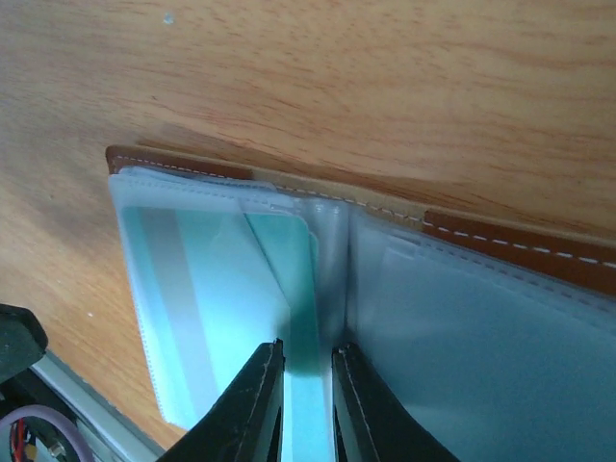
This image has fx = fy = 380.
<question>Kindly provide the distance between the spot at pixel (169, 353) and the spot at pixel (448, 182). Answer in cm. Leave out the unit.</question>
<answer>10</answer>
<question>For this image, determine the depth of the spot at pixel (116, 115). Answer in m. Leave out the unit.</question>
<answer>0.12</answer>
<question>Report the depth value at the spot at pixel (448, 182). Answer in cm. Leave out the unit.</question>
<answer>7</answer>
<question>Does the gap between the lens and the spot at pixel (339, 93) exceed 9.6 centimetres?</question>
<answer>No.</answer>
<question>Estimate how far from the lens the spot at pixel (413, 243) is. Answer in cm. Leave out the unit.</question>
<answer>7</answer>
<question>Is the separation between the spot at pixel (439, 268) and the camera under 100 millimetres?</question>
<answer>Yes.</answer>
